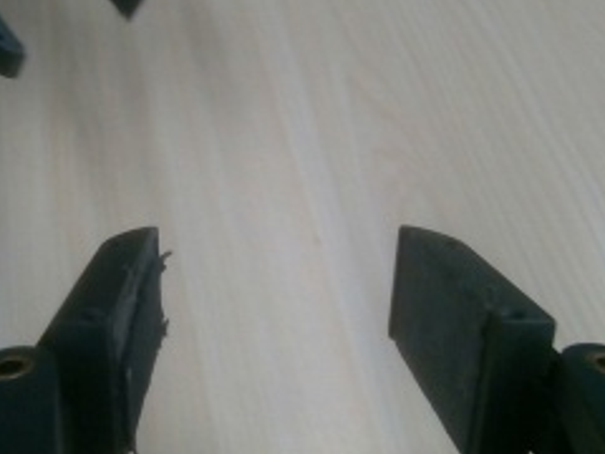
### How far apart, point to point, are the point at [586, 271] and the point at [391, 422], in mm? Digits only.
154

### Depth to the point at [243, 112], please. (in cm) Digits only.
34.9

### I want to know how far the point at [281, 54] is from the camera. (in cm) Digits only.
37.2

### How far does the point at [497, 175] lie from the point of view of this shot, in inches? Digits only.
14.4

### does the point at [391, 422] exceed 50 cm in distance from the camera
No

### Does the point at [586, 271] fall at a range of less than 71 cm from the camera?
Yes

